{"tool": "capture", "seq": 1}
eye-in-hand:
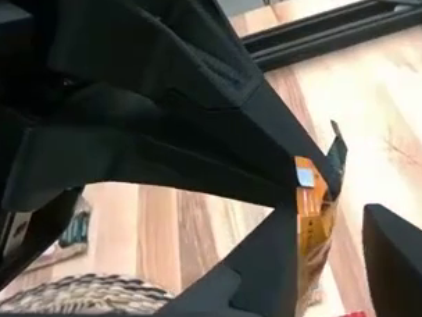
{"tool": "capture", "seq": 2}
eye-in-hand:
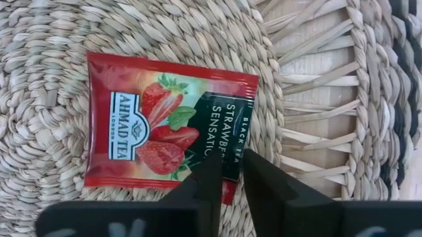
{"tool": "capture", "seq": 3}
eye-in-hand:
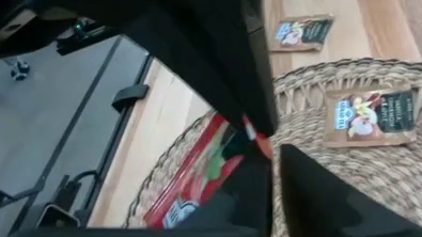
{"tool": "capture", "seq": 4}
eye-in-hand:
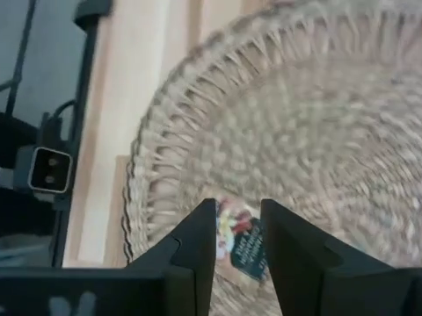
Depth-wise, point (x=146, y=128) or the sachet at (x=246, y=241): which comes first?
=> the sachet at (x=246, y=241)
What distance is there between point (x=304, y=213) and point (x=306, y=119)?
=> approx. 8 centimeters
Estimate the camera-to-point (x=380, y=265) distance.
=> approx. 6 centimeters
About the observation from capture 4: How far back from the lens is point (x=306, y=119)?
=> approx. 24 centimeters
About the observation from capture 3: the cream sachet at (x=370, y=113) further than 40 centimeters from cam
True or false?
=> false
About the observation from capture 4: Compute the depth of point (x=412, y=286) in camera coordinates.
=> approx. 4 centimeters
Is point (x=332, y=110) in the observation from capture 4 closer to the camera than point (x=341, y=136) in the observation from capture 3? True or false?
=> true
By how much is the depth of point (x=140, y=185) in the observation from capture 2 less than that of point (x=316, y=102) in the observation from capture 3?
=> 24 centimeters
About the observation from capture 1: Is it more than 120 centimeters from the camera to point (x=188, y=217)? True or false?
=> false
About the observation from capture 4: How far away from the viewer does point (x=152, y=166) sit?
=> approx. 28 centimeters
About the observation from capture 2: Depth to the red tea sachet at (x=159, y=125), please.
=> approx. 9 centimeters
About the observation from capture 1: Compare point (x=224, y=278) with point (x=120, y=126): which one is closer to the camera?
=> point (x=224, y=278)
